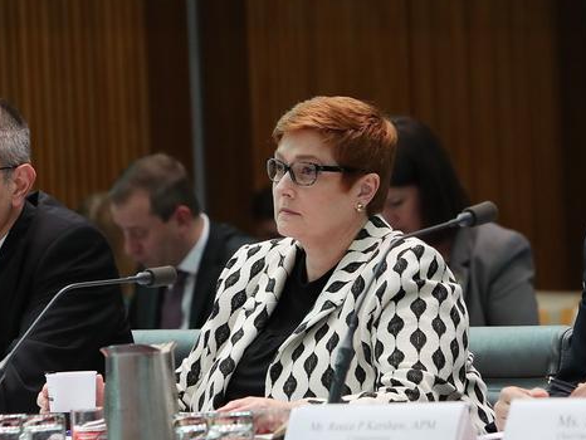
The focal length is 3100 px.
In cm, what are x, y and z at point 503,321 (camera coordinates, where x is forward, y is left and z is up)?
(1006, -68, -33)

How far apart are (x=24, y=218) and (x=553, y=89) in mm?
9550

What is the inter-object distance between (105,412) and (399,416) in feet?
2.44

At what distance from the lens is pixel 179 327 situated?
1208cm

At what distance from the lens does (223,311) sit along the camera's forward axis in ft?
24.1

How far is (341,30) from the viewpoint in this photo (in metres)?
16.4

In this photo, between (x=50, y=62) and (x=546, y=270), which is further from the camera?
(x=546, y=270)

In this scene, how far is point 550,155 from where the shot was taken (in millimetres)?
17554

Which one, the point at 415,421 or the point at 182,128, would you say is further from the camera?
the point at 182,128

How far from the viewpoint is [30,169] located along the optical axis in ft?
26.9

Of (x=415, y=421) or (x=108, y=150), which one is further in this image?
(x=108, y=150)

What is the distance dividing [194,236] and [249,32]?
11.6ft

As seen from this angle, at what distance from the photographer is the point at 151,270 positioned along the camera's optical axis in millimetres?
6537

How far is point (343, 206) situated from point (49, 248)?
1252 mm

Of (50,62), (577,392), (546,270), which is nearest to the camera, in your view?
(577,392)

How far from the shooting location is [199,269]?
12299 millimetres

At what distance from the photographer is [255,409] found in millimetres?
5245

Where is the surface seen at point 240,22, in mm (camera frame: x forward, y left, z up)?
(15780, 265, 1006)

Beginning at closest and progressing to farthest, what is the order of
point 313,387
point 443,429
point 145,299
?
1. point 443,429
2. point 313,387
3. point 145,299

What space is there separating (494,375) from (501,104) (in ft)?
31.3

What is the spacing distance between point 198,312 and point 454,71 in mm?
5503

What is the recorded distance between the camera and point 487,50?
17169mm

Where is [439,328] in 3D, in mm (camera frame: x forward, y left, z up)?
(6509, -307, -228)
